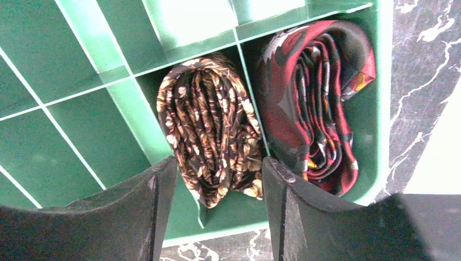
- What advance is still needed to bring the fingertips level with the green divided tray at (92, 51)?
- That'd be 8.6cm.
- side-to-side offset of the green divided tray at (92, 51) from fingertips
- Around 10.0cm left.
